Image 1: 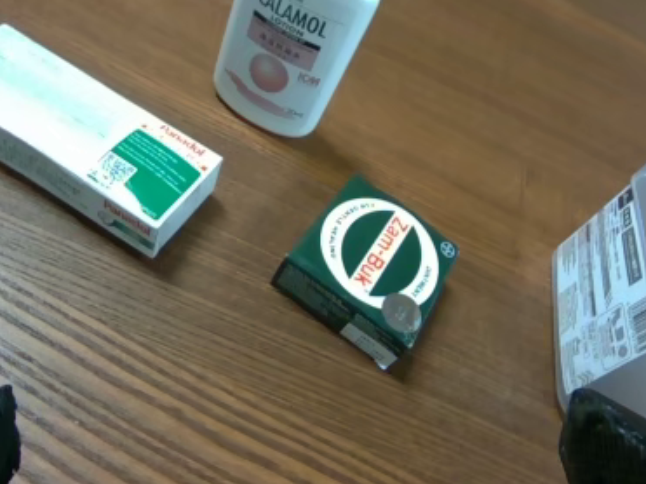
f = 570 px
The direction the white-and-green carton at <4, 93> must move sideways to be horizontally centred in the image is right.
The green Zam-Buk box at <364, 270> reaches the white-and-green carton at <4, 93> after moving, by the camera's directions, 5.9 in to the left, 2.9 in up and 0.3 in back.
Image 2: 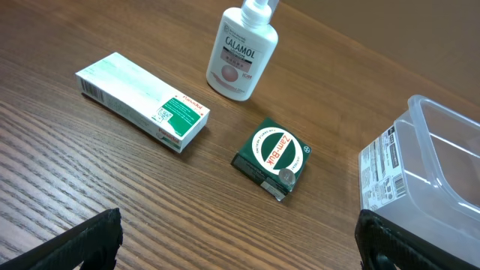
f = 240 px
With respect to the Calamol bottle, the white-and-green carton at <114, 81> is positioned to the left in the frame.
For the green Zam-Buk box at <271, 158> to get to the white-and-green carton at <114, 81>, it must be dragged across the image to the left.
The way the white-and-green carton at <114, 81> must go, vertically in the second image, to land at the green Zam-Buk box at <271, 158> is down.
